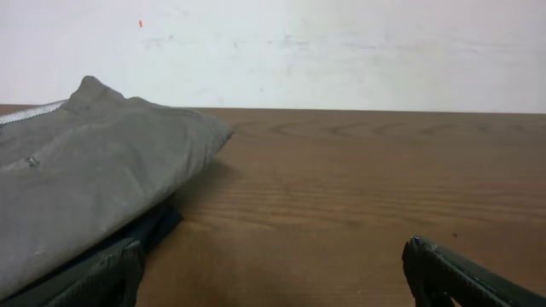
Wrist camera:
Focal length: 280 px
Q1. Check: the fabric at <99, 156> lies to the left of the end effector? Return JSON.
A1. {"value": true}

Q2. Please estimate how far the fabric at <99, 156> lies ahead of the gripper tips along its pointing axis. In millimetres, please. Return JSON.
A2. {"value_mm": 136}

